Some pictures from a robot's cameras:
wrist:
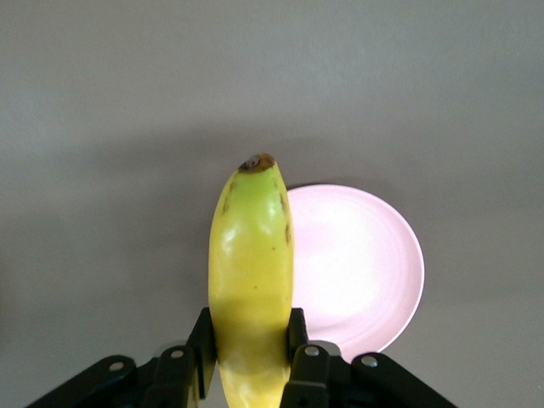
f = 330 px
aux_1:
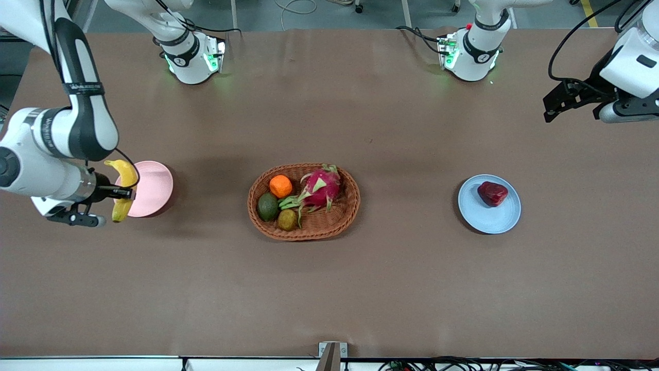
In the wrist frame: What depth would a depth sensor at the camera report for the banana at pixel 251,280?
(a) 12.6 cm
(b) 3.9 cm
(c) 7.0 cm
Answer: a
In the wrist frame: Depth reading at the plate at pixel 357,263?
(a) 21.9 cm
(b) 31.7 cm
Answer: b
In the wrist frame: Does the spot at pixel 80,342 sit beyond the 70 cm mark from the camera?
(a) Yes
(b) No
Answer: b
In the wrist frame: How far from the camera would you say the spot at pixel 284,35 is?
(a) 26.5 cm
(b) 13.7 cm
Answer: a
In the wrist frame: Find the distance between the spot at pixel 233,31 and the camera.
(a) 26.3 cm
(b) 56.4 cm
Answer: a
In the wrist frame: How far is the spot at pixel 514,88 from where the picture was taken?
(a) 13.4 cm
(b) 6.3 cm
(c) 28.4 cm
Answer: c
